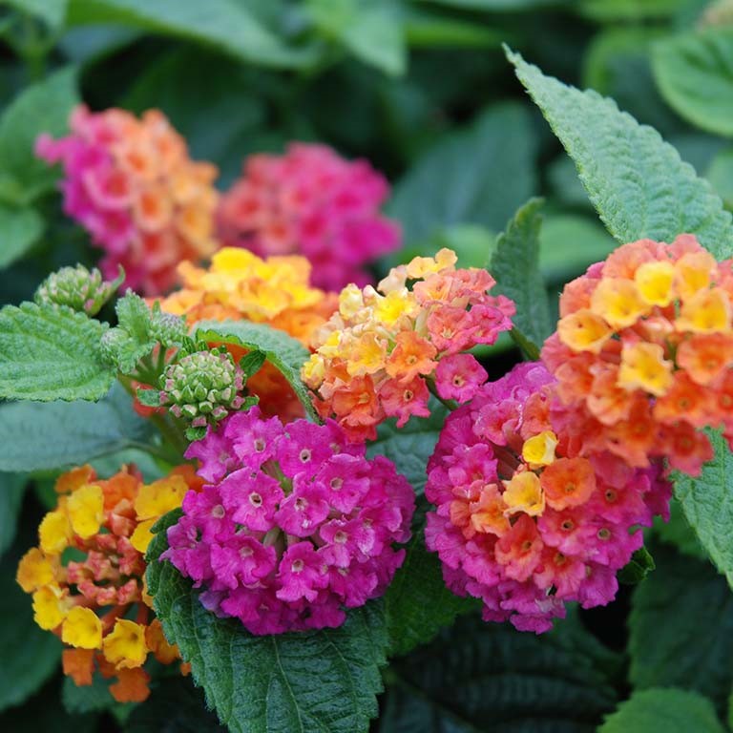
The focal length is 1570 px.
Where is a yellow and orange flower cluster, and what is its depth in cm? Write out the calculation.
Pixel: (103, 575)
Opposite edges: (107, 479), (113, 695)
Apparent size = sqrt((113 - 107)^2 + (695 - 479)^2) = 216 px
Physical size ≈ 3.6 cm
Depth = focal length * physical size / apparent size = 1570 * 3.6 / 216 = 26.2 cm
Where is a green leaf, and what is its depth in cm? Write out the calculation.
Pixel: (524, 273)
Opposite edges: (516, 212), (535, 345)
Apparent size = sqrt((535 - 516)^2 + (345 - 212)^2) = 134 px
Physical size ≈ 2.4 cm
Depth = focal length * physical size / apparent size = 1570 * 2.4 / 134 = 28.1 cm
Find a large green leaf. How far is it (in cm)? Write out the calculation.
Pixel: (502, 682)
Opposite edges: (387, 690), (617, 673)
Apparent size = sqrt((617 - 387)^2 + (690 - 673)^2) = 231 px
Physical size ≈ 4.5 cm
Depth = focal length * physical size / apparent size = 1570 * 4.5 / 231 = 30.6 cm
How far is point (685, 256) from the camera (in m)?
0.228
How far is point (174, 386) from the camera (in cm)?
24.5
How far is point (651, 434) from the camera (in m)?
0.221
